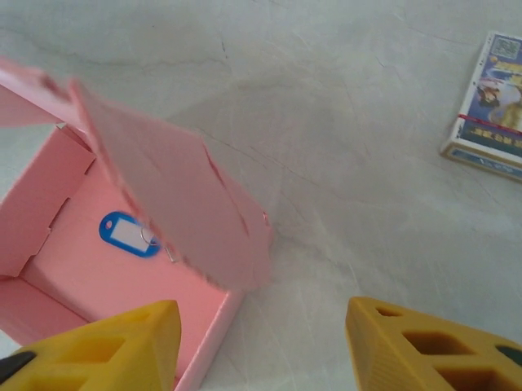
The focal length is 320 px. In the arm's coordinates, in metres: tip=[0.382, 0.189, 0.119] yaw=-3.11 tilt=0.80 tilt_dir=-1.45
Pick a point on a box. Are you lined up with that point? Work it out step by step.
Box: pixel (484, 140)
Where the gripper would land if lowered straight down: (277, 313)
Error right in the image ≈ 0.126 m
Error up in the image ≈ 0.095 m
Image right, in the arm's axes = (cos(yaw), sin(yaw)) = (cos(-3.11), sin(-3.11)) = (-1.000, -0.032)
Image up, in the arm's axes = (-sin(yaw), cos(yaw)) = (0.032, -1.000)
Move = error right × image right + error up × image up = 0.126 × (-1.000, -0.032) + 0.095 × (0.032, -1.000) = (-0.123, -0.099) m
Target = tip + move = (0.382, 0.189) + (-0.123, -0.099) = (0.259, 0.090) m
Distance to move = √((-0.123)² + (-0.099)²) = 0.158 m
Lined up (within 0.02 m)? 0.158 ≥ 0.02, so no
